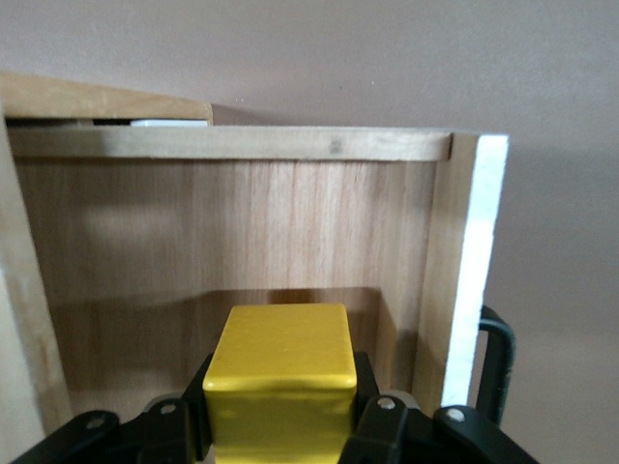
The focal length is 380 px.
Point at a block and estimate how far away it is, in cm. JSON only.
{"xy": [280, 386], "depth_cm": 12.1}
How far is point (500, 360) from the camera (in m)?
0.16
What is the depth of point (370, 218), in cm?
16.8
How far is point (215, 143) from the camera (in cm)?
11.5
